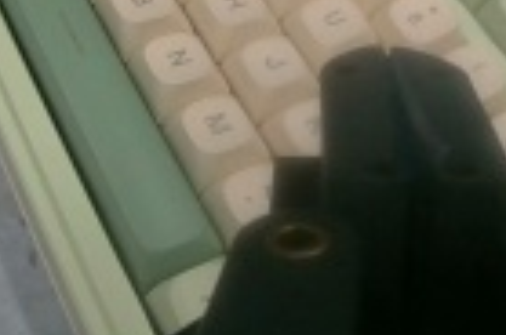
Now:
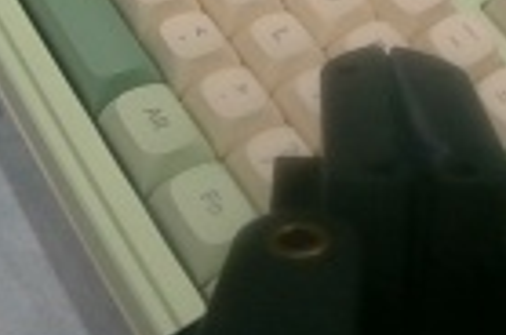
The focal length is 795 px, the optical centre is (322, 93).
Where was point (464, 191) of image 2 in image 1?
on the gripper
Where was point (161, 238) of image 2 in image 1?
out of view
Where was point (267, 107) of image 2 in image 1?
hidden
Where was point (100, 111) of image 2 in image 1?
[149, 290]
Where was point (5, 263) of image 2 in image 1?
out of view
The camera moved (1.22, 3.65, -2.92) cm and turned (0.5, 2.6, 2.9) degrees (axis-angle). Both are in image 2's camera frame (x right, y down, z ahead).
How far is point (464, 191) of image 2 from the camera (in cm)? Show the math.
In image 1: it moves with the camera, so can't triangulate
Estimated depth ≈ 8.1 cm
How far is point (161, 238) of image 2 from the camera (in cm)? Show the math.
In image 1: out of view, so can't triangulate
Estimated depth ≈ 16.3 cm
